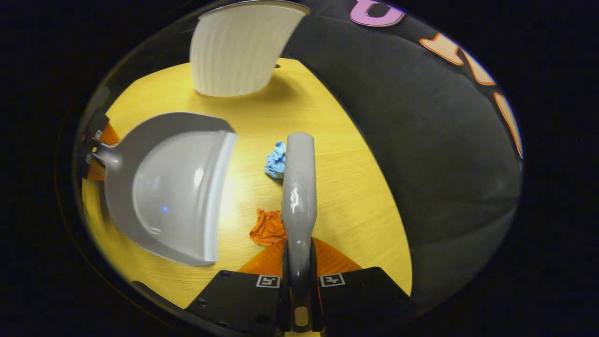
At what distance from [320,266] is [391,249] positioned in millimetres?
288

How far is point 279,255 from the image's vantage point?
0.099 meters

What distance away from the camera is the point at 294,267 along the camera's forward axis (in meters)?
0.090

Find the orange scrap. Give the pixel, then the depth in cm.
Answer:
(267, 228), 17.8 cm

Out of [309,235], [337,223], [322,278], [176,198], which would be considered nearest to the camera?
[322,278]

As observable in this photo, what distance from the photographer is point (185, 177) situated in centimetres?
19.6

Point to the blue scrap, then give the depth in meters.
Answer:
(276, 160), 0.215 meters

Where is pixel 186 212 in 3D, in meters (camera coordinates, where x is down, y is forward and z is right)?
(0.073, 0.178, -0.179)

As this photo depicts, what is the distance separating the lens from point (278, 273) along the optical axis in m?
0.074

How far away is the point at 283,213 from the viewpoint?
0.115m

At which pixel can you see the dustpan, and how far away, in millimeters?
(173, 192), 180 millimeters

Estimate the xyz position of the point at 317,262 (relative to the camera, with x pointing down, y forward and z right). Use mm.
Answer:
(73, 87, 12)

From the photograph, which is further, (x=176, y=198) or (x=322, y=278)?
(x=176, y=198)

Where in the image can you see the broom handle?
(298, 196)

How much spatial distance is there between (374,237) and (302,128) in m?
0.301

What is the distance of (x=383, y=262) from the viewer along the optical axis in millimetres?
233

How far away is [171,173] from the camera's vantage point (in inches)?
7.38

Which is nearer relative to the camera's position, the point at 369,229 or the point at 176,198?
the point at 176,198

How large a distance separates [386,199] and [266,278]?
327mm

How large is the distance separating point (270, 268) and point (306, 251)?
0.032 meters

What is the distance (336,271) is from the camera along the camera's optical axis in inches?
2.93
